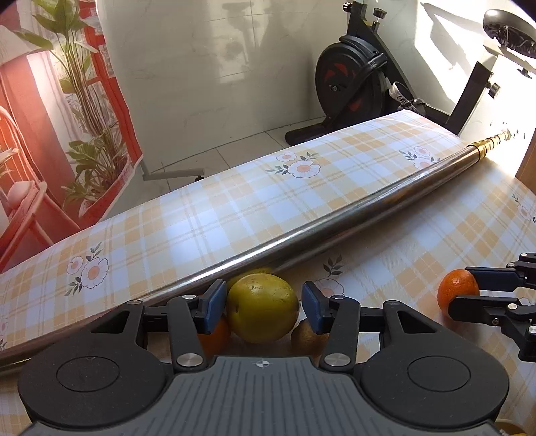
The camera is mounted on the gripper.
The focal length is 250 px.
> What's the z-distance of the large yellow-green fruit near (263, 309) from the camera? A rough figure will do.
About 0.13 meters
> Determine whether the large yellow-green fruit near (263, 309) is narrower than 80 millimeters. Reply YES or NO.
YES
